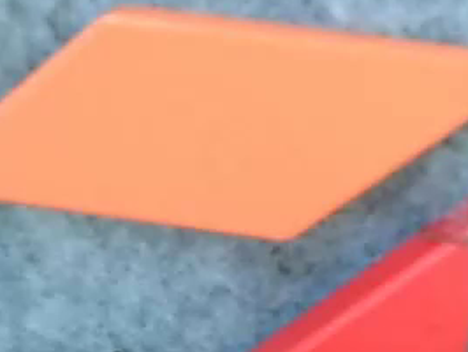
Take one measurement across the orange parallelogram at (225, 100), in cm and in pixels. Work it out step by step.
Actual size ≈ 2.5 cm
Opposite edges: (209, 230), (236, 19)
Size in the image = sqrt((236 - 209)^2 + (230 - 19)^2) = 213 px
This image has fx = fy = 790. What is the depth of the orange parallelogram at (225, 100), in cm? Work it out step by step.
Depth = focal length * actual size / size in the image = 790 * 2.5 / 213 = 9.3 cm
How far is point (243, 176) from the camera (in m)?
0.095
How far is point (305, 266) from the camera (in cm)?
10.7
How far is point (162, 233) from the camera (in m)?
0.107
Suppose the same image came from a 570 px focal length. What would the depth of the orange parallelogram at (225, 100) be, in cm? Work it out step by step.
Depth = focal length * actual size / size in the image = 570 * 2.5 / 213 = 6.7 cm
